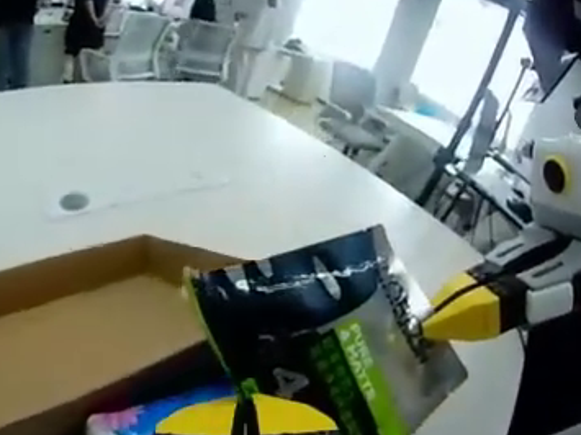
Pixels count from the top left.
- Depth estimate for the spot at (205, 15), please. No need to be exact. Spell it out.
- two hundred sixty-seven centimetres
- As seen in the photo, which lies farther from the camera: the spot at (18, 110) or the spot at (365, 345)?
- the spot at (18, 110)
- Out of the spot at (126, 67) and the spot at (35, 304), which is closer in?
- the spot at (35, 304)
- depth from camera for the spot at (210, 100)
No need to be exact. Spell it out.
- ninety-seven centimetres
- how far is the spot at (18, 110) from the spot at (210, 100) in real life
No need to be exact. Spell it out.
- fifty-five centimetres
